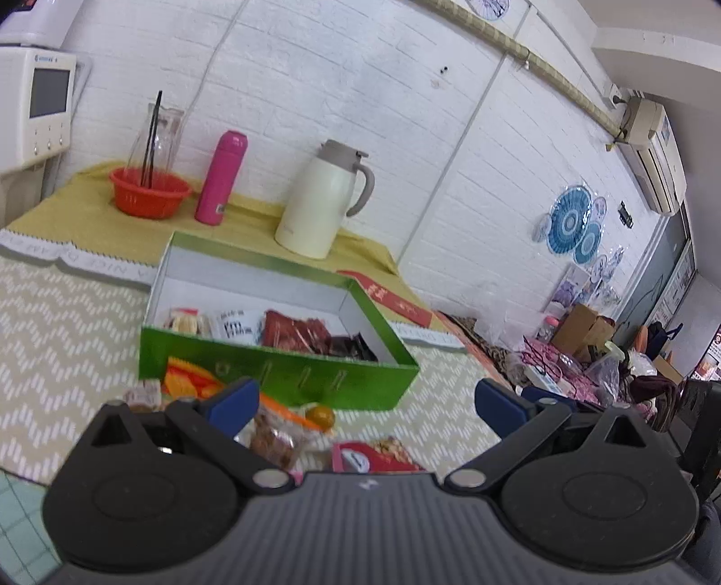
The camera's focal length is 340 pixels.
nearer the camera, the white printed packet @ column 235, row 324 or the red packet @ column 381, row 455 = red packet
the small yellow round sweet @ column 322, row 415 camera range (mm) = 306
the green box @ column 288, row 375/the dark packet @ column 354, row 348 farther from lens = dark packet
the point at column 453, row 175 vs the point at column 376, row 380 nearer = point at column 376, row 380
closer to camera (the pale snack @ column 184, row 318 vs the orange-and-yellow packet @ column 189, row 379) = orange-and-yellow packet
